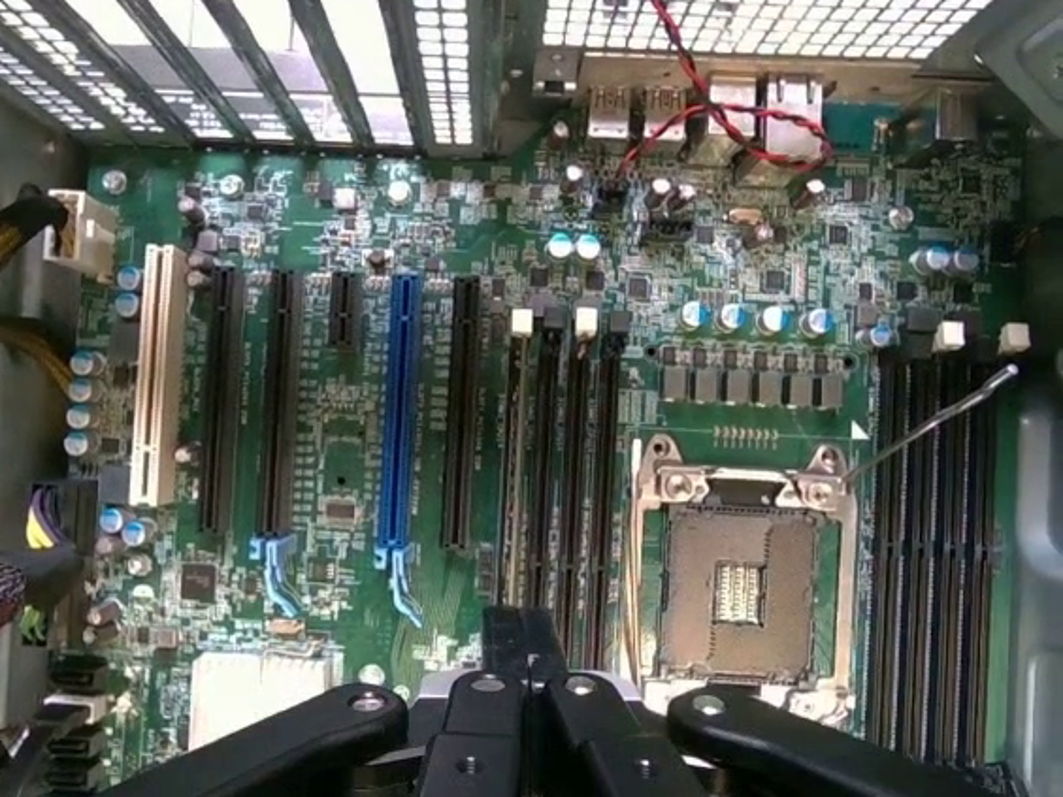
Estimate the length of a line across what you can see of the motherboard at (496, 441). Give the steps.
True size ≈ 31.7 cm
Edges: (69, 452), (1013, 429)
Size in the image = √((1013 - 69)² + (452 - 429)²) = 944 px
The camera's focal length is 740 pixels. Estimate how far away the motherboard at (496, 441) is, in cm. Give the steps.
Distance from the camera = focal length · true size / size in the image = 740 · 31.7 / 944 = 24.8 cm
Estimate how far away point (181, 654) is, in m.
0.25
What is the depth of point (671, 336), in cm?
25.1
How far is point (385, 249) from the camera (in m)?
0.26
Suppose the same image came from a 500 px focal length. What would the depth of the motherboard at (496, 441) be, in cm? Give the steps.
Distance from the camera = focal length · true size / size in the image = 500 · 31.7 / 944 = 16.8 cm
